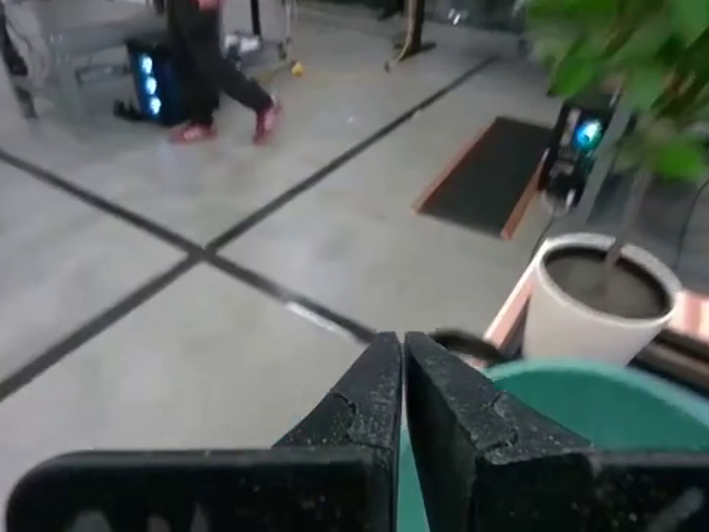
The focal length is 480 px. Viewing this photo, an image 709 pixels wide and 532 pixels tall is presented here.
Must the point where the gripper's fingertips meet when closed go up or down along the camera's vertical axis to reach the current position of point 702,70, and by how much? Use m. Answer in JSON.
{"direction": "up", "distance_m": 0.139}

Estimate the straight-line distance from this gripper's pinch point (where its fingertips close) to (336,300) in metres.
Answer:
1.74

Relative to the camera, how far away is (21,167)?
8.566ft

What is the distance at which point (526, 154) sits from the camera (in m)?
2.93

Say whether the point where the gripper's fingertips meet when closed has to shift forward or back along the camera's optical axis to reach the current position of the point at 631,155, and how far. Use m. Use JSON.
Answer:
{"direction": "forward", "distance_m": 0.221}

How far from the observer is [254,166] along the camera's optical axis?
270.0 centimetres

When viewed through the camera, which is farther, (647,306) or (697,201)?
(697,201)

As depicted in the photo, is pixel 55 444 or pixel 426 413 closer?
pixel 426 413

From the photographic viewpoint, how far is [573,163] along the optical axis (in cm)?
239.5

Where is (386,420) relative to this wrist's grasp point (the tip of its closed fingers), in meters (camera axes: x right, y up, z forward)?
(-0.006, -0.001, -0.044)

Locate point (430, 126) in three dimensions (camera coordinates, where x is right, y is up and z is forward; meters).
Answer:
(0.513, 0.942, 3.236)

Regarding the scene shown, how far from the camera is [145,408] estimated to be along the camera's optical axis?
1.43 m

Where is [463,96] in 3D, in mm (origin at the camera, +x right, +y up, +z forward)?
(852, 1329, 3761)

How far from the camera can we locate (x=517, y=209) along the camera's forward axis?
240.9 cm

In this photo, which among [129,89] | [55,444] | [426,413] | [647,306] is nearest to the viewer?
[426,413]

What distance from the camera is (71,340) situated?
162.8 cm

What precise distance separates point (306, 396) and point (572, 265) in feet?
3.71

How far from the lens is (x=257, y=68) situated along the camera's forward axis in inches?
155.59

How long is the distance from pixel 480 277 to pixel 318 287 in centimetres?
67.1

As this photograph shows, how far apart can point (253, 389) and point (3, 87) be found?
134.72 inches

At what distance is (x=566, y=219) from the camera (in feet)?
7.69

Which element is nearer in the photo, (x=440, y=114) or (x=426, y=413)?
(x=426, y=413)

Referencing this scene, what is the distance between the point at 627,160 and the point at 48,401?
164.6cm

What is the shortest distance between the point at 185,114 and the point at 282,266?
172.2 centimetres

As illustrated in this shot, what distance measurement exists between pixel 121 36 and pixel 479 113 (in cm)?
240.6

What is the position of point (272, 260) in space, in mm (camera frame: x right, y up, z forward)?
(-346, 21, 2025)

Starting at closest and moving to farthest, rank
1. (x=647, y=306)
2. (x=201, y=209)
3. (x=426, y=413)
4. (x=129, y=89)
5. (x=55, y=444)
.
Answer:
1. (x=426, y=413)
2. (x=647, y=306)
3. (x=55, y=444)
4. (x=201, y=209)
5. (x=129, y=89)
